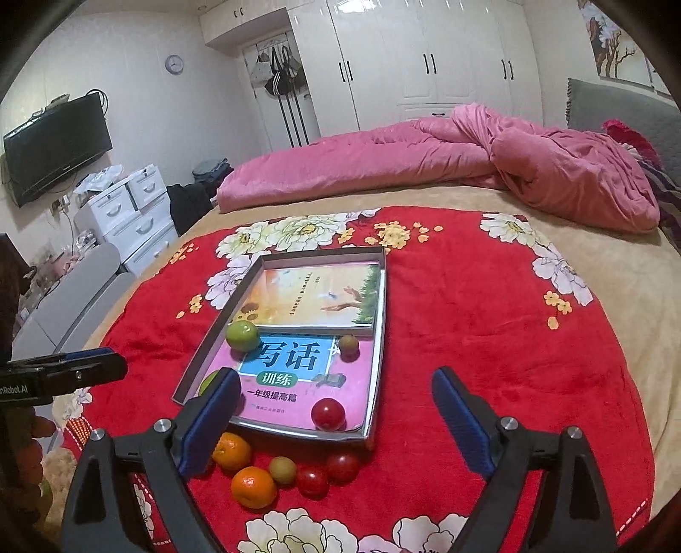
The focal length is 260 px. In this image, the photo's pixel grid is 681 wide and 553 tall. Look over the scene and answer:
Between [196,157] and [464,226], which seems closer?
[464,226]

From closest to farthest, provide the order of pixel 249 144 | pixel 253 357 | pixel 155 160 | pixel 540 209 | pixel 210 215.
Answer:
pixel 253 357 < pixel 540 209 < pixel 210 215 < pixel 155 160 < pixel 249 144

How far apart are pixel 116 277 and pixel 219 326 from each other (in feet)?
3.902

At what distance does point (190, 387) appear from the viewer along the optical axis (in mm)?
273

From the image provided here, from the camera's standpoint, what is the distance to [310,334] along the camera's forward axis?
0.329m

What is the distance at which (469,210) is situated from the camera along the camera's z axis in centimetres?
48.6

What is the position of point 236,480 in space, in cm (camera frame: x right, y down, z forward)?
(-9.0, 16.2, 17.6)

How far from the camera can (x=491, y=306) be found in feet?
0.951

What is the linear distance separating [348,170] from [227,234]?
1.279 ft

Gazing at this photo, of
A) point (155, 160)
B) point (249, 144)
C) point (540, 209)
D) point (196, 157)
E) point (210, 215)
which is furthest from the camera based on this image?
point (249, 144)

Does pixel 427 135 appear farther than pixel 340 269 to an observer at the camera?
Yes

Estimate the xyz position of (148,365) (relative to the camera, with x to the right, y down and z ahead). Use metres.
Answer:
(-0.313, 0.111, 0.338)

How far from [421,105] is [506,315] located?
8.530 feet

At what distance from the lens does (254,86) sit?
2.430m

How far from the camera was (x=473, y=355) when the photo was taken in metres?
0.253

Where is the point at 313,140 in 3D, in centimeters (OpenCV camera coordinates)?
(-31.3, -204.1, 293.2)

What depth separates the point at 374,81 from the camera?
72.92 inches

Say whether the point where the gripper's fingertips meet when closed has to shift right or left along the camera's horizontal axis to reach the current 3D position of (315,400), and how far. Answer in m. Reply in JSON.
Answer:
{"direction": "left", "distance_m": 0.024}

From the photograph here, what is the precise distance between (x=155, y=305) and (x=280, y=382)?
360 millimetres

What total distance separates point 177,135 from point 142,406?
2.483m

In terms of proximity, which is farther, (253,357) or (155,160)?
(155,160)

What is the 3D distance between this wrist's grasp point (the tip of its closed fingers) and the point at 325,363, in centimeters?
16.7

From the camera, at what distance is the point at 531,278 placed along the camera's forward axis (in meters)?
0.300

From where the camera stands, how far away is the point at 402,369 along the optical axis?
10.36 inches

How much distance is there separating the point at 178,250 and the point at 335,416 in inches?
27.25

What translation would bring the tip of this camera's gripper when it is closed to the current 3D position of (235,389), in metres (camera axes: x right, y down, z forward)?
(-0.047, 0.005, -0.022)

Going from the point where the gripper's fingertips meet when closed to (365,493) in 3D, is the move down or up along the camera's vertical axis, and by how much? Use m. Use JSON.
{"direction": "down", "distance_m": 0.129}
